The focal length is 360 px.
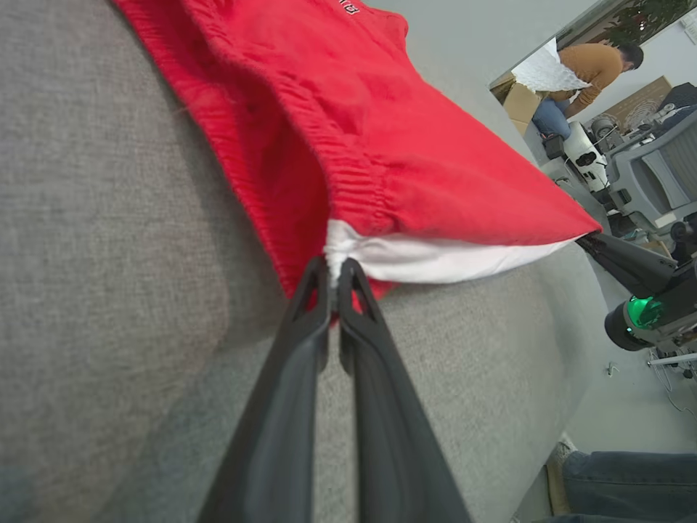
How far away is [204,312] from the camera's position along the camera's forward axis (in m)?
0.103

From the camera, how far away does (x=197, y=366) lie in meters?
0.097

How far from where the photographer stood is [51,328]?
0.076 meters

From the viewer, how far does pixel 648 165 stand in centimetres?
164.3

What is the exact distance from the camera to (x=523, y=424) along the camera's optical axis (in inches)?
8.74

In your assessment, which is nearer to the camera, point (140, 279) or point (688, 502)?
point (140, 279)

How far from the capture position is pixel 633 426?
1.315m

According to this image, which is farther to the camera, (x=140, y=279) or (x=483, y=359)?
(x=483, y=359)

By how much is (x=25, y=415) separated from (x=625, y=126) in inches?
127.21

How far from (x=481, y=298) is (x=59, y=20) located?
23.4 centimetres

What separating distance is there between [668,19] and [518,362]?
141.68 inches

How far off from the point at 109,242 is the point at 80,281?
1.3 centimetres

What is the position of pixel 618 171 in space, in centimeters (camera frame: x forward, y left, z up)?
(171.6, -127.1, 42.4)

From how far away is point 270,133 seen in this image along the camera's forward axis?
131mm

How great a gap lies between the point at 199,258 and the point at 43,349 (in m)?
0.045

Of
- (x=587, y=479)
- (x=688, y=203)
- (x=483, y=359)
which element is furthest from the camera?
(x=688, y=203)

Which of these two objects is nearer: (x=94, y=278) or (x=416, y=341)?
(x=94, y=278)

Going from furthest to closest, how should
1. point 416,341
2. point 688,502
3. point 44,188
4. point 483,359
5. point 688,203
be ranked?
point 688,203 > point 688,502 > point 483,359 > point 416,341 > point 44,188

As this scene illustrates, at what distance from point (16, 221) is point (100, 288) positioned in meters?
0.025

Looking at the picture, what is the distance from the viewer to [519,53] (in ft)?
3.046

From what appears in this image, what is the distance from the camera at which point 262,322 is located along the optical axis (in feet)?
0.378

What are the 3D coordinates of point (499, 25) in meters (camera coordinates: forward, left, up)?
(0.802, -0.344, 0.540)

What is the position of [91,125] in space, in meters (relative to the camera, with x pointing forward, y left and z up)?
(0.096, 0.076, 0.040)
